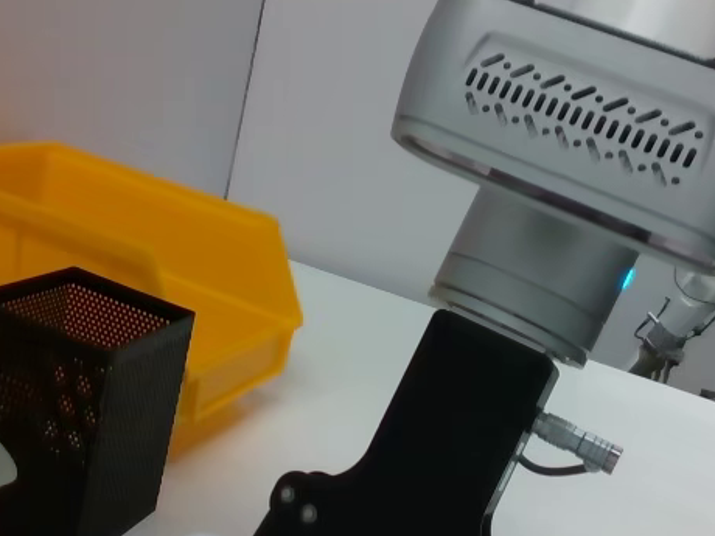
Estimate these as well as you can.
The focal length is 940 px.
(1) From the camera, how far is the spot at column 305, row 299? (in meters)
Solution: Estimated at 0.867 meters.
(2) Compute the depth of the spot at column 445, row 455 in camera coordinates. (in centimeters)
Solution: That's 25.6 centimeters.
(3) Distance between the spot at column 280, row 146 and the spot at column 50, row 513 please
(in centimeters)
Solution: It's about 61.0 centimeters.
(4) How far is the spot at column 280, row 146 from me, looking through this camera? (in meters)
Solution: It's roughly 0.969 meters from the lens.
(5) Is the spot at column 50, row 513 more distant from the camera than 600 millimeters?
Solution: no
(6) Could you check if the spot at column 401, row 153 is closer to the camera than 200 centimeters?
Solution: yes
